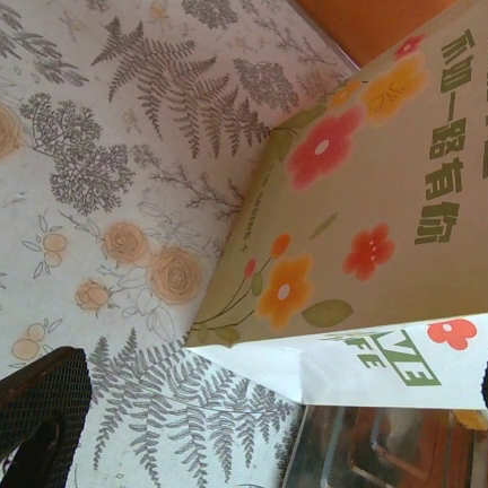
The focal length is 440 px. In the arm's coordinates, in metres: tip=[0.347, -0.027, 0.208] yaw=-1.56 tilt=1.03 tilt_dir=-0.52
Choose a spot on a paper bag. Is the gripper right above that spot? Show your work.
Paper bag: pixel (443, 214)
Spot straight below the gripper: (52, 377)
Gap right in the image ≈ 0.091 m
Gap up in the image ≈ 0.061 m
Image right, in the arm's axes = (cos(yaw), sin(yaw)) = (cos(-1.56), sin(-1.56)) = (0.011, -1.000)
Image up, in the arm's axes = (-sin(yaw), cos(yaw)) = (1.000, 0.011)
Move = gap right × image right + gap up × image up = 0.091 × (0.011, -1.000) + 0.061 × (1.000, 0.011) = (0.062, -0.090) m
Target = tip + move = (0.347, -0.027) + (0.062, -0.090) = (0.409, -0.117) m
Length of the move = √(0.062² + (-0.090)²) = 0.109 m
Lined up (within 0.02 m)? 0.109 ≥ 0.02, so no
